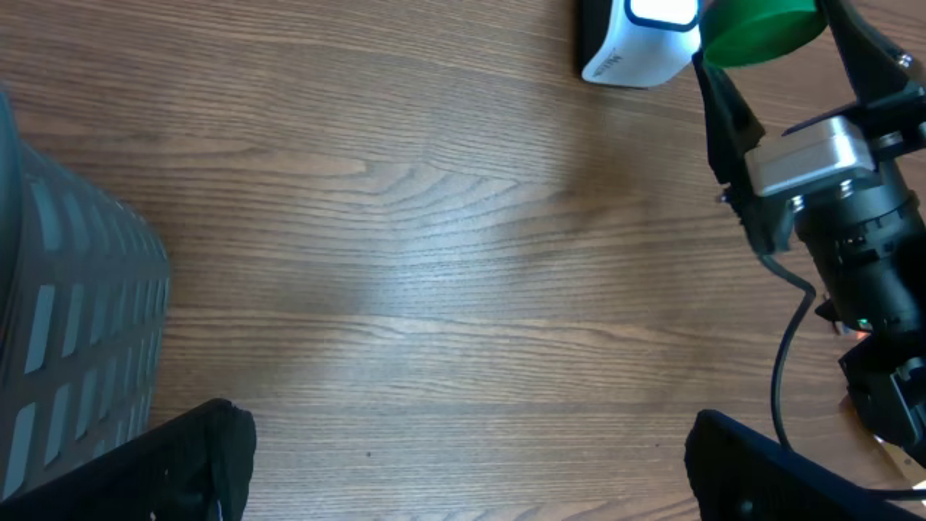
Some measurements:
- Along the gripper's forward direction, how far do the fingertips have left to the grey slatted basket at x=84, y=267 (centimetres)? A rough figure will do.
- Approximately 8 cm.
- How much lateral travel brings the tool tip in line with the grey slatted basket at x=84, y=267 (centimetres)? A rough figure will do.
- About 14 cm left, I think.
